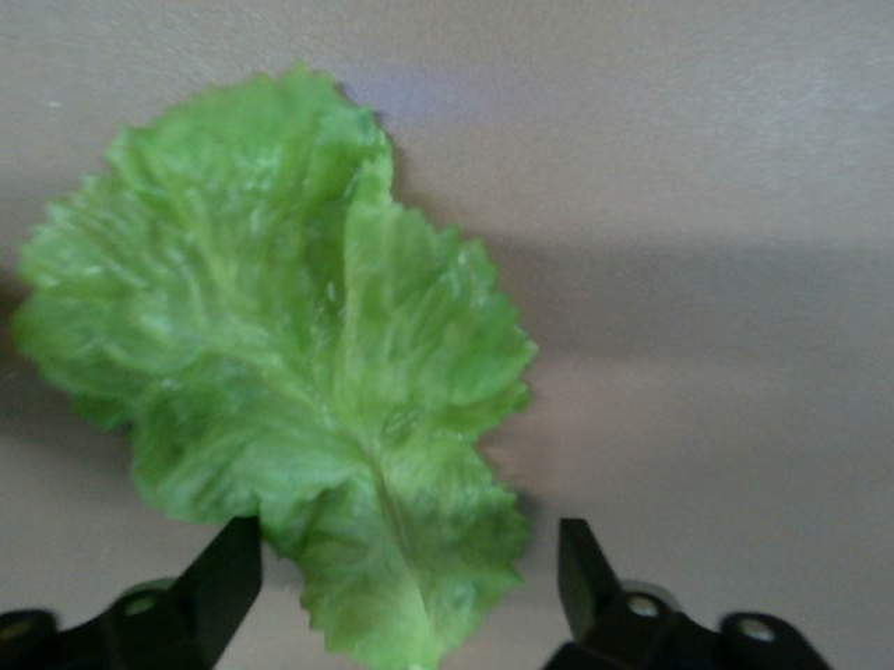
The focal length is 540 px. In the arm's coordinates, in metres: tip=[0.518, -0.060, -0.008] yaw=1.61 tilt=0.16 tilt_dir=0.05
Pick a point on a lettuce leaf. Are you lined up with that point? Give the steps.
Lettuce leaf: at (302, 352)
Going straight down, the gripper lands at: (414, 534)
Error right in the image ≈ -0.025 m
Error up in the image ≈ 0.062 m
Image right, in the arm's axes = (cos(yaw), sin(yaw)) = (cos(1.61), sin(1.61)) = (-0.039, 0.999)
Image up, in the arm's axes = (-sin(yaw), cos(yaw)) = (-0.999, -0.039)
Move = error right * image right + error up * image up = -0.025 * (-0.039, 0.999) + 0.062 * (-0.999, -0.039) = (-0.061, -0.027) m
New position = tip + move = (0.518, -0.060) + (-0.061, -0.027) = (0.457, -0.087) m
Length of the move = sqrt((-0.061)^2 + (-0.027)^2) = 0.067 m
Lined up (within 0.02 m)? 0.067 >= 0.02, so no
